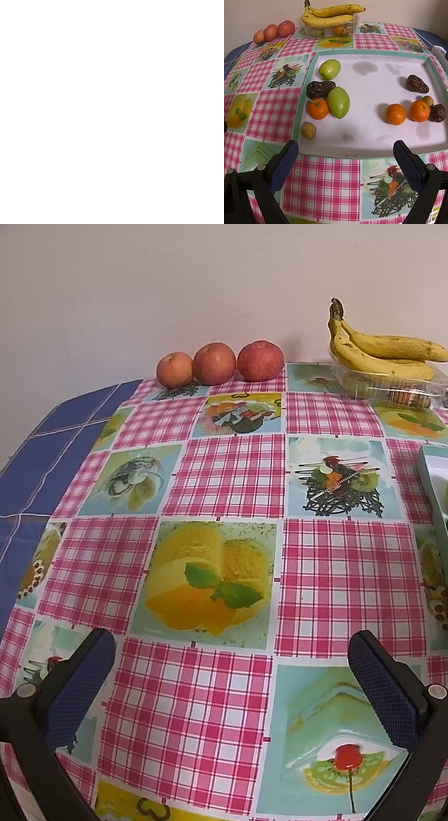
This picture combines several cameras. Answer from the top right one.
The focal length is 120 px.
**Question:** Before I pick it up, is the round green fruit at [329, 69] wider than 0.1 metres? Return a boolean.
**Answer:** false

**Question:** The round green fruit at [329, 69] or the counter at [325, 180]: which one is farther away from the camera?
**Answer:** the round green fruit

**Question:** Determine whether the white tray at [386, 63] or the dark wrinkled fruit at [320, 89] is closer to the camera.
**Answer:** the dark wrinkled fruit

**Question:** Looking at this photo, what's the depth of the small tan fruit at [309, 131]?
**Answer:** 0.184 metres

